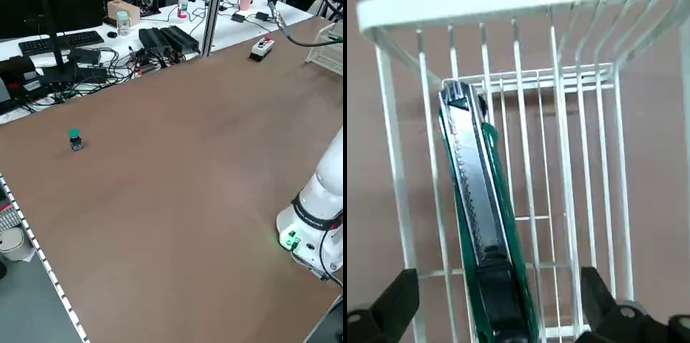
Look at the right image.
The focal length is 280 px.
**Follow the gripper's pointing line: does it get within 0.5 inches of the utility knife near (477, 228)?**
nope

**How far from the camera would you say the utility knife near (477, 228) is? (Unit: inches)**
6.2 inches

